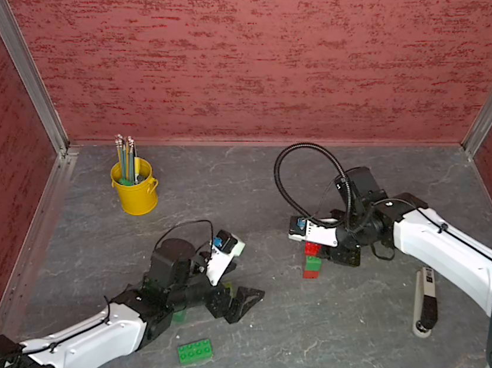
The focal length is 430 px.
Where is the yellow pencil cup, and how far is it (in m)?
(139, 191), 1.009 m
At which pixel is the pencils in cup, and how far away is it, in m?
(127, 158), 1.007 m
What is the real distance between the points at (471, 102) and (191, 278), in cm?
89.9
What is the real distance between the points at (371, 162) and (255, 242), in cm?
42.2
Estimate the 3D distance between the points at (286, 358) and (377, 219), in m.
0.381
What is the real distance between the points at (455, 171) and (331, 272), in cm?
50.4
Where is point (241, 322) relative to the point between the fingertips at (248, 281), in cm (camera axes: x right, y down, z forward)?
-1.5, 10.3, 6.3
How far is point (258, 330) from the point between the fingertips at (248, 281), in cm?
12.9
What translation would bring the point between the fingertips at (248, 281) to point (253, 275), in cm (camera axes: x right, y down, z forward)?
1.1, 1.7, 13.4
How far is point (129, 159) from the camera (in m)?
1.004
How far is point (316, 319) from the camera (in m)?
0.911
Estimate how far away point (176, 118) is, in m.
1.185
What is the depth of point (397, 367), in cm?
84.9
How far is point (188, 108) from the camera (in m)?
1.159
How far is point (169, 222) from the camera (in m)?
1.066
